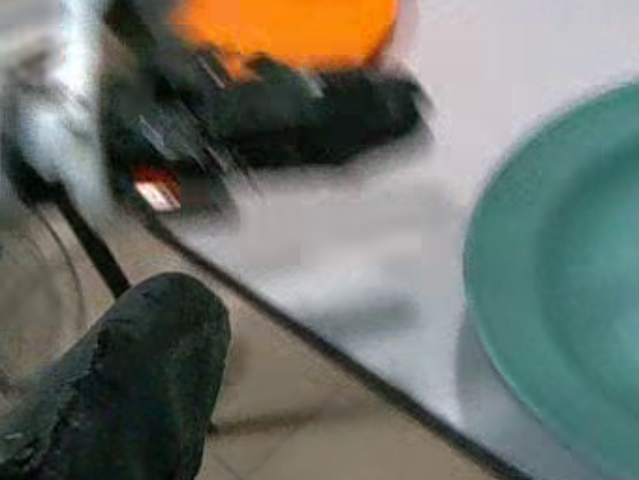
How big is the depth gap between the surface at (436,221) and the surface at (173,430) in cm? 25.3 cm.
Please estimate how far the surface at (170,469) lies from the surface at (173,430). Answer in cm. 0.5 cm.
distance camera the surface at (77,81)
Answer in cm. 26.0 cm.
